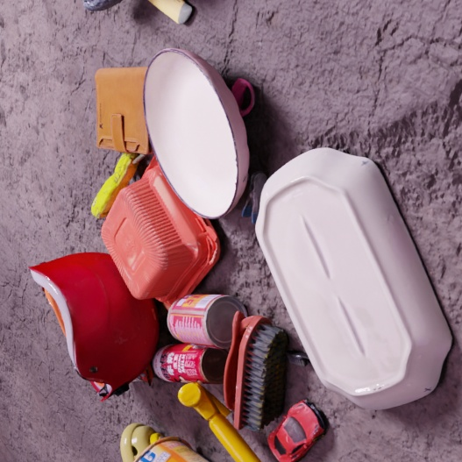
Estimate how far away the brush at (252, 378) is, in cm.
96.4
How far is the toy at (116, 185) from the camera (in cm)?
107.9
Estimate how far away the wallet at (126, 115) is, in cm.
104.1
